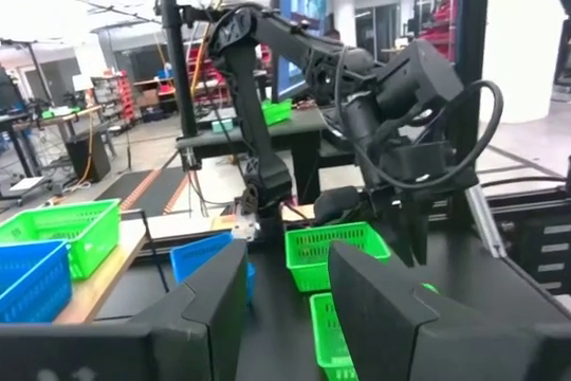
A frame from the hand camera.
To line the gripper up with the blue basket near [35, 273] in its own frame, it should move 20.9 centimeters to the left and 11.5 centimeters down.
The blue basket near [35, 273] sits 28.8 centimeters from the gripper's fingertips.
